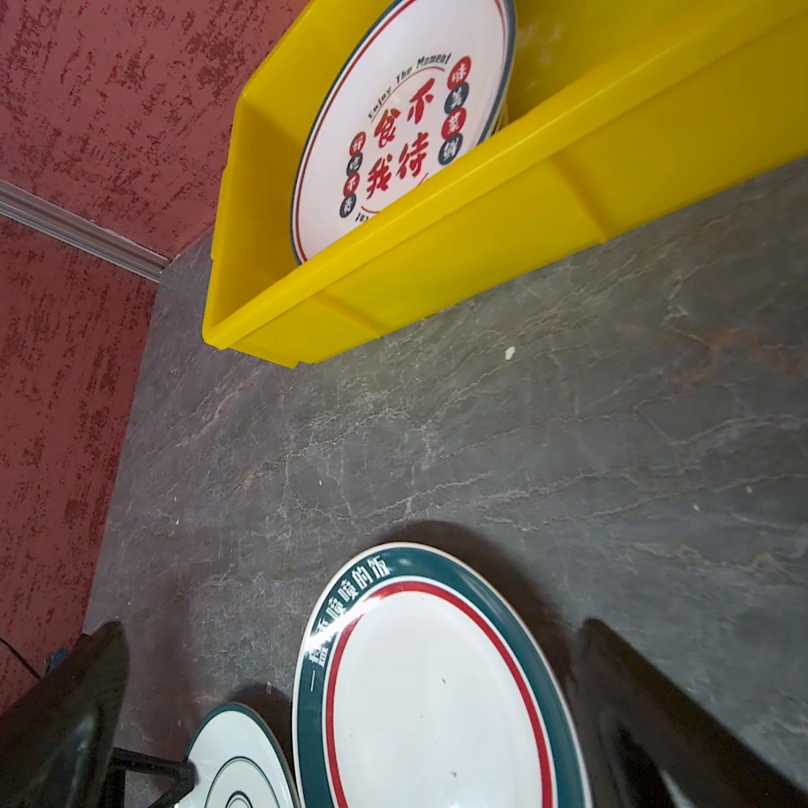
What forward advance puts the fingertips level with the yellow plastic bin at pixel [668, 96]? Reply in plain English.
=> Estimated 11.7 centimetres.
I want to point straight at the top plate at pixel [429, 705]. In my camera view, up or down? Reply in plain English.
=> Down, in the camera frame.
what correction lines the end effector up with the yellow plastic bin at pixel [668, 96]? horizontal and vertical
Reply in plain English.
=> Correction is 10.9 centimetres to the right and 10.4 centimetres up.
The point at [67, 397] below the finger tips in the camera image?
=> No.
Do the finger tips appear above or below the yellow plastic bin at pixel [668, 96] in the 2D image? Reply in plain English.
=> The finger tips appear below the yellow plastic bin at pixel [668, 96] in the 2D image.
